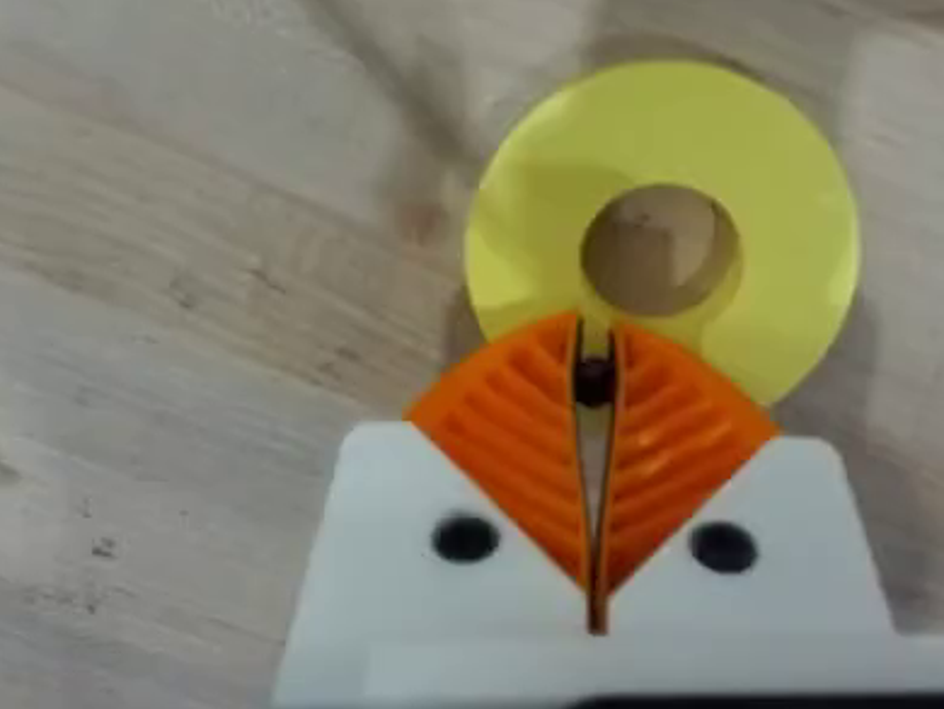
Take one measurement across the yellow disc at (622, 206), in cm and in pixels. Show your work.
Actual size ≈ 8.6 cm
Opposite edges: (487, 174), (857, 262)
Apparent size = √((857 − 487)² + (262 − 174)²) = 380 px
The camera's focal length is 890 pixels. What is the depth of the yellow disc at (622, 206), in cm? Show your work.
Distance from the camera = focal length × actual size / apparent size = 890 × 8.6 / 380 = 20.1 cm
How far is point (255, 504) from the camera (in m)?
0.24
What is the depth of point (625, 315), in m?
0.21
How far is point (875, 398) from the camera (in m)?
0.23
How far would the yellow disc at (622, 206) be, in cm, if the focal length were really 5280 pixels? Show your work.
Distance from the camera = focal length × actual size / apparent size = 5280 × 8.6 / 380 = 119.5 cm
